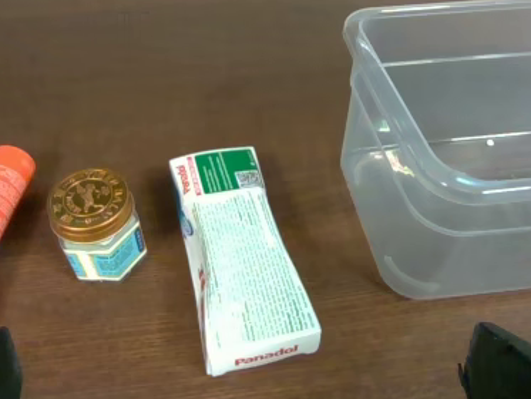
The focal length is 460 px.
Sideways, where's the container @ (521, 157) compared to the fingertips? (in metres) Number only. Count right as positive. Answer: 0.187
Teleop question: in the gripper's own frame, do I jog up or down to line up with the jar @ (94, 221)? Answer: down
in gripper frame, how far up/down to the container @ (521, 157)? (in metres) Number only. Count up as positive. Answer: -0.047
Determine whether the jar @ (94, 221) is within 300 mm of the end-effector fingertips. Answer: yes
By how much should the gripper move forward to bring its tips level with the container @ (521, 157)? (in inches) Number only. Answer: 8.6
